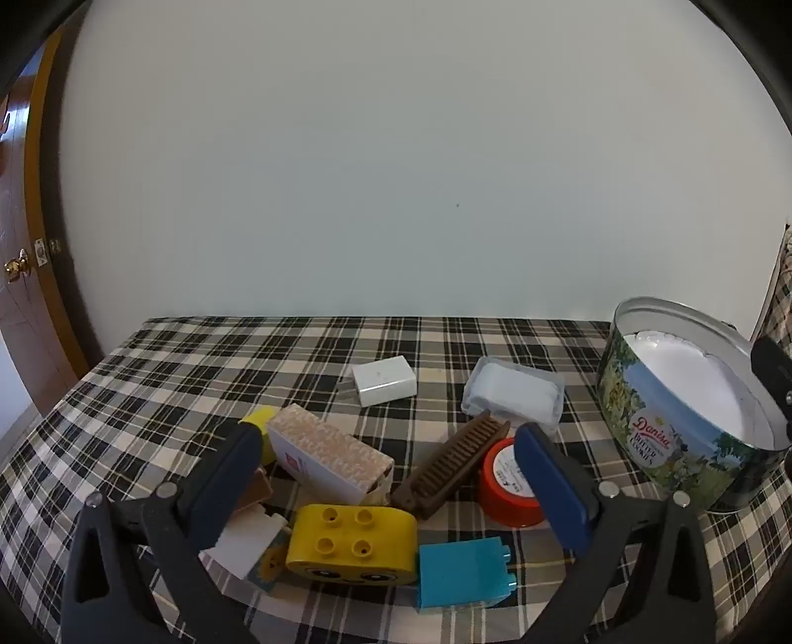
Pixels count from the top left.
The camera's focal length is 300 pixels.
Would you say the white charger block at pixel (385, 380) is wider than 10 cm?

No.

Left or right: which way does the white charger block at pixel (385, 380) travel to reach the red-rimmed round container at pixel (508, 488) in this shot?

Right.

For the brown comb at pixel (453, 463) to reach the location of the yellow toy brick at pixel (354, 543), what distances along the camera's left/right, up/down and forward/back are needed? Round it.

Left: 5 cm, then down: 1 cm, then back: 7 cm.

With respect to the image's vertical axis, is the white charger block at pixel (385, 380) displaced down or up from the blue toy brick at pixel (463, 572)?

Up.

Where is the patterned carton at pixel (329, 458) vertically in the frame compared to the blue toy brick at pixel (463, 572), up or down?

Up.

Relative to the brown comb, is the blue toy brick at pixel (463, 572) farther from or closer to the camera?

Closer.

